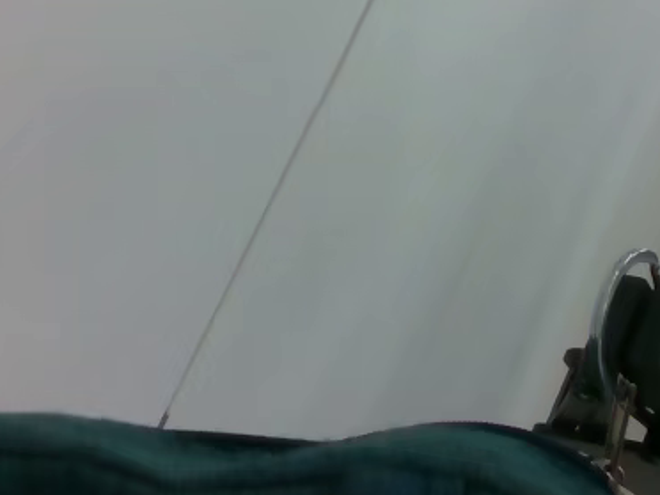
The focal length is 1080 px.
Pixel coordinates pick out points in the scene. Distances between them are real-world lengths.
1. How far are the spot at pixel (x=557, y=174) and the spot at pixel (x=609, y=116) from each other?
10.8 cm
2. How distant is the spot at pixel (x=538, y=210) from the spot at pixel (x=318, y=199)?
38.6 cm
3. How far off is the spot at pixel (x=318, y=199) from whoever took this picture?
68.2 cm
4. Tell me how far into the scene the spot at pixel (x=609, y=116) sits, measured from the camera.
107.8 cm
